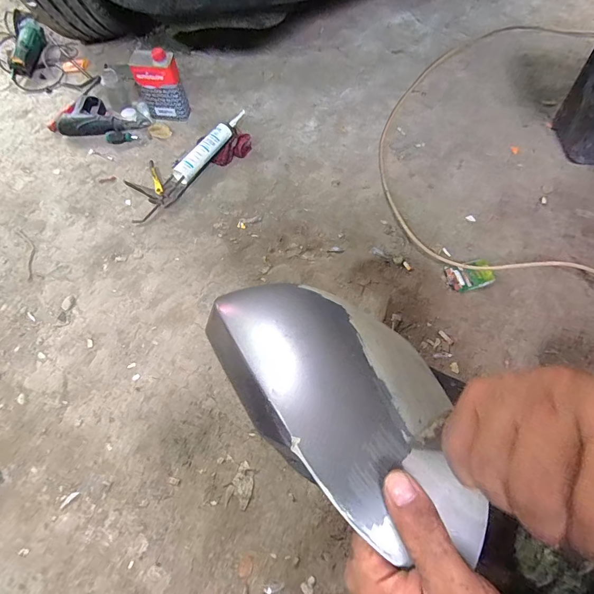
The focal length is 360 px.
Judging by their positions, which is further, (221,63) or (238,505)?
(221,63)

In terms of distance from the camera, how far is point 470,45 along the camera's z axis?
3.915 ft

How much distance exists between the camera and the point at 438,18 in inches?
51.32

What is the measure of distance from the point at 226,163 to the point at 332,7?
798mm

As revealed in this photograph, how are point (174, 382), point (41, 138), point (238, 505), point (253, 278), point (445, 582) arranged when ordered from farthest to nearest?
point (41, 138) > point (253, 278) > point (174, 382) > point (238, 505) > point (445, 582)

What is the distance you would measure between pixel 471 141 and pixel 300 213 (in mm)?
548

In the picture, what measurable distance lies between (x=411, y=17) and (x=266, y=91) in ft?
2.107

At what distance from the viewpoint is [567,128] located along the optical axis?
100.8cm

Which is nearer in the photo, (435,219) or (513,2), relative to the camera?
(435,219)

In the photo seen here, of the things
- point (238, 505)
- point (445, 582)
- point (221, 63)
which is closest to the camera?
point (445, 582)

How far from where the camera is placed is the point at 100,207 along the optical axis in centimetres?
94.2

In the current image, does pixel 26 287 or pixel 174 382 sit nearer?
pixel 174 382

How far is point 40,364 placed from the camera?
791mm

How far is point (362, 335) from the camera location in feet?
0.942

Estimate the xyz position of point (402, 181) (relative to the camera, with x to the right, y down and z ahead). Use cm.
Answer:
(28.8, -31.6, 98.4)

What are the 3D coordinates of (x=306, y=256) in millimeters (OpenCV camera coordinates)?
(24, -100, 890)

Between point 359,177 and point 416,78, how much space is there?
1.484 ft

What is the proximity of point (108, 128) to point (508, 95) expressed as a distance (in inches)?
47.17

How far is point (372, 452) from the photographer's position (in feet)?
0.707

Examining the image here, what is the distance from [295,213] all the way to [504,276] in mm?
530

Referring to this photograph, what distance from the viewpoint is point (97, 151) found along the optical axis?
1.022 meters

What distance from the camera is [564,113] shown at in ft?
3.350

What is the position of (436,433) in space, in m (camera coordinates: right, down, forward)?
(0.086, 0.084, 0.223)
